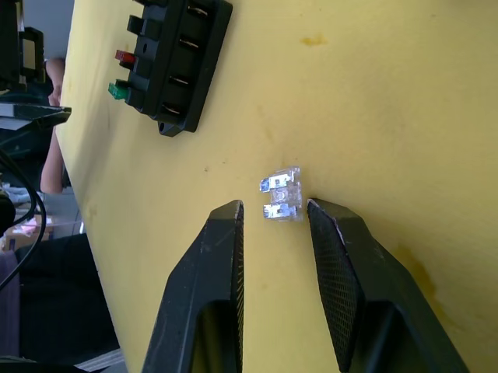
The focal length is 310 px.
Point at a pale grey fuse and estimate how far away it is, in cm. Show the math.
Pixel: (282, 194)
Endpoints: (279, 171), (283, 219)
Apparent span = √((283 − 279)² + (219 − 171)²) = 48 px
Physical span ≈ 1.7 cm
Depth = focal length × physical span ÷ apparent span = 310 × 1.7 ÷ 48 = 11.0 cm
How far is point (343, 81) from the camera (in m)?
0.09
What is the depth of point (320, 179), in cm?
9.7
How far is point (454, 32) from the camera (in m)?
0.07
